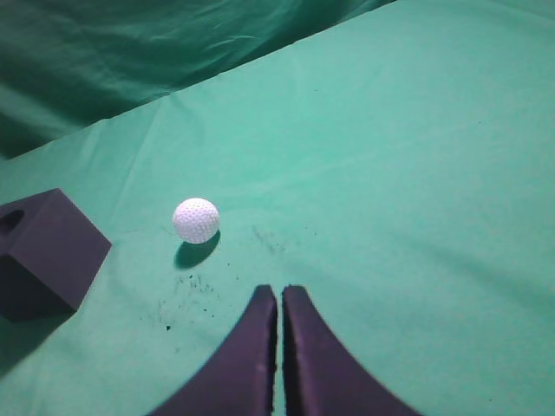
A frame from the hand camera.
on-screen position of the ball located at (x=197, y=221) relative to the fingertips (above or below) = above
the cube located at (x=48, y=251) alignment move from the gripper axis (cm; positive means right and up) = (-18.8, -12.2)
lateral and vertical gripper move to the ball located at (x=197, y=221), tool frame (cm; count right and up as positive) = (-6.1, -9.3)
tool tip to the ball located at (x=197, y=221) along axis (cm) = 21.0
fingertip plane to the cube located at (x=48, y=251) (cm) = 21.4
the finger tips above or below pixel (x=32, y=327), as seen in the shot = above
